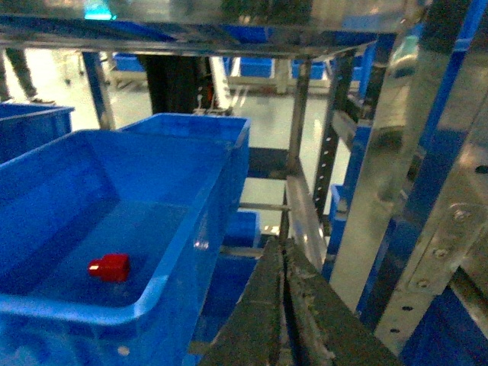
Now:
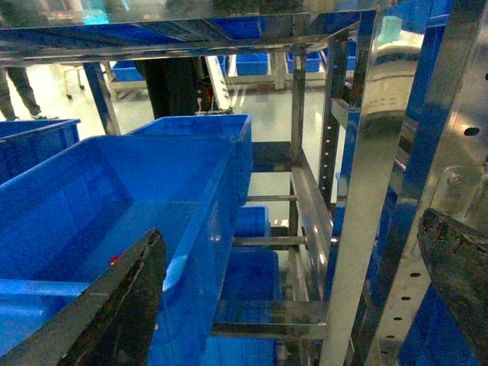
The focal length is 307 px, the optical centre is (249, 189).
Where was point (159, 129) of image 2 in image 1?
[155, 125]
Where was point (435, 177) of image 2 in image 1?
[439, 212]
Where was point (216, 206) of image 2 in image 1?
[205, 217]
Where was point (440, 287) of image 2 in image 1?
on the gripper
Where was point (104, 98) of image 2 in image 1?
[100, 89]
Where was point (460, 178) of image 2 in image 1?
[466, 217]
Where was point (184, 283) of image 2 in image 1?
[162, 305]
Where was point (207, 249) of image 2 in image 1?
[191, 263]
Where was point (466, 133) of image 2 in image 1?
[477, 171]
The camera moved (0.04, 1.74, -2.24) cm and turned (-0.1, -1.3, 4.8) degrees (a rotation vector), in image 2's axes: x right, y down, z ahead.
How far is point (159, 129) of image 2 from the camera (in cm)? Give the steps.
Same point in image 1: (155, 125)
Lens distortion: small
Without the rotation = (155, 125) rotated by (0.1, 1.3, -4.8) degrees = (158, 133)
Shift in y = 133 − 129 = 4 px, too small to triangulate
Depth ≈ 102.6 cm
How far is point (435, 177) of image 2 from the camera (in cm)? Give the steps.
Same point in image 1: (439, 212)
Lens distortion: small
Without the rotation = (439, 212) rotated by (0.1, 1.3, -4.8) degrees = (450, 195)
Shift in y = 195 − 177 = 18 px
Pixels from centre = 195 − 189 = 6 px
Depth = (focal length × move down − pixels from centre × move ahead) ÷ shift = (307 × 1.74 − 6 × (-2.24)) ÷ 18 = (534.18 − (-13.44)) ÷ 18 = 547.62 ÷ 18 = 30.4 cm
